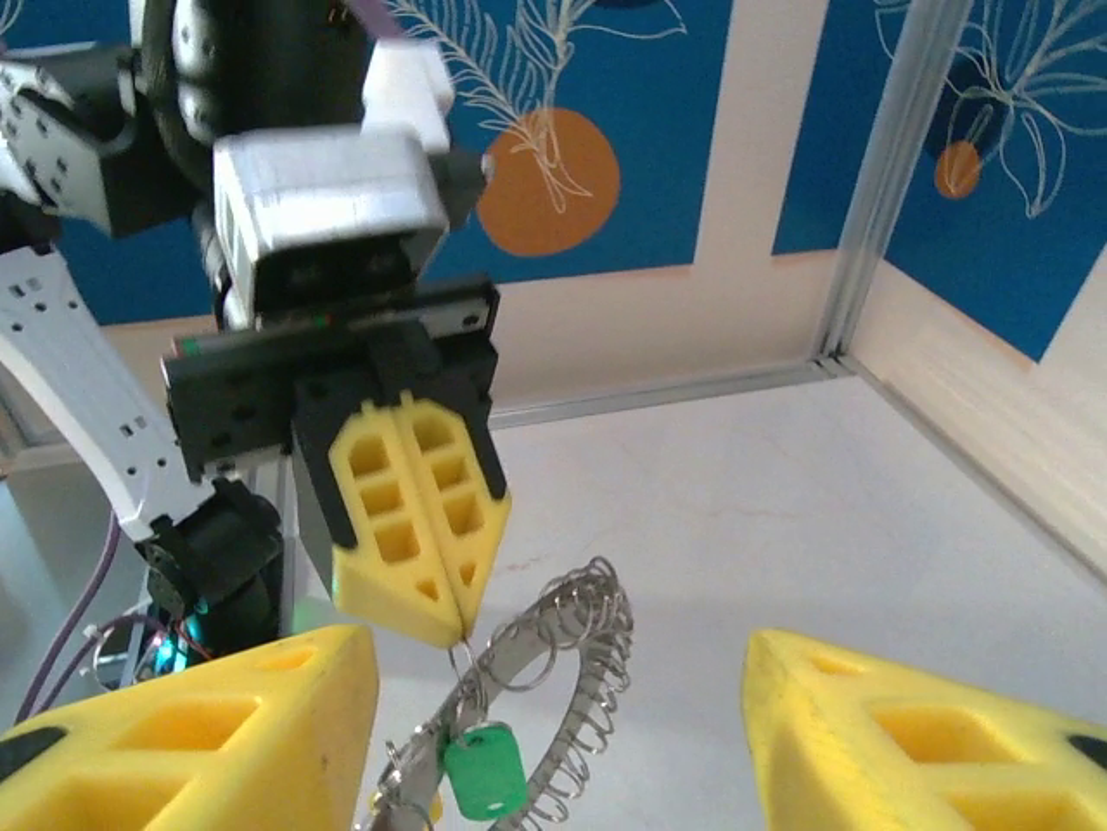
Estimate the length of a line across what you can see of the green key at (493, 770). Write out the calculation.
Real size ≈ 1.9 cm
Endpoints: (452, 784), (521, 761)
Size in the image = √((521 - 452)² + (784 - 761)²) = 73 px
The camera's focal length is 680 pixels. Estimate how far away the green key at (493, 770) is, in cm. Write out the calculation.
Distance from the camera = focal length × real size / size in the image = 680 × 1.9 / 73 = 17.7 cm
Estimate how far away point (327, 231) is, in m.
0.131
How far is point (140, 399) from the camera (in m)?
0.449
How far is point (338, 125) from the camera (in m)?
0.209
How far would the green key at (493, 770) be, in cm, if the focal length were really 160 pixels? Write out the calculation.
Distance from the camera = focal length × real size / size in the image = 160 × 1.9 / 73 = 4.2 cm
